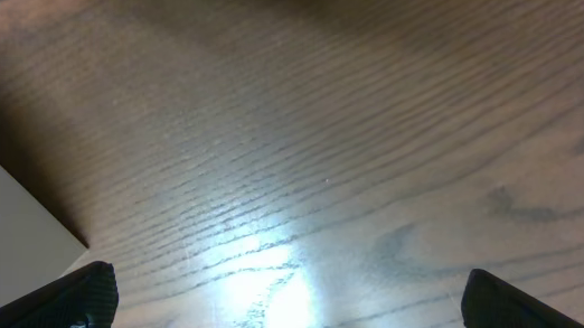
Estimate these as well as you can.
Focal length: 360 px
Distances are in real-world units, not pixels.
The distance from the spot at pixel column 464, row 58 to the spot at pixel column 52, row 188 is 0.242m.
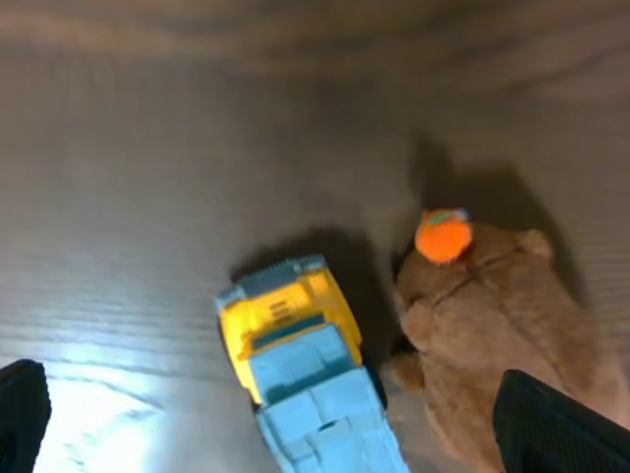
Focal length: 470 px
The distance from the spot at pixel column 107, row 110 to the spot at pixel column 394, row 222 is 0.159m.
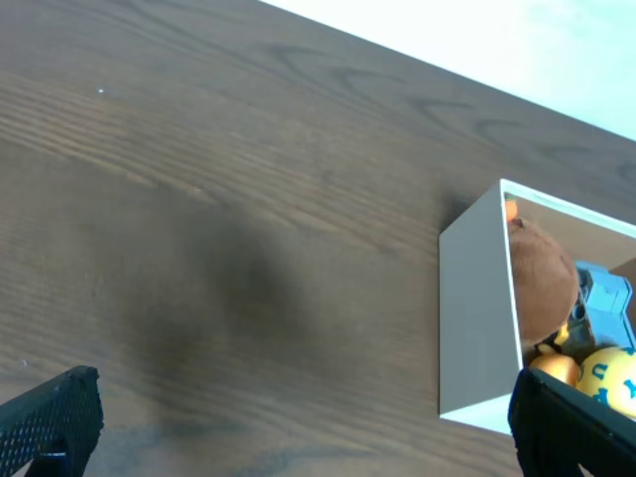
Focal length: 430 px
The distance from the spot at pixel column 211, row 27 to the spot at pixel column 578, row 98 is 0.531m.
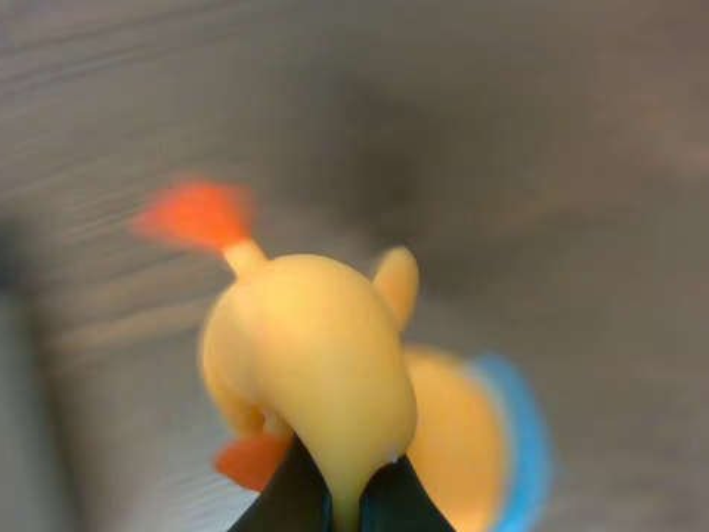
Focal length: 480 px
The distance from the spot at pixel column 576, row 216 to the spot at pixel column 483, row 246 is 0.060m.
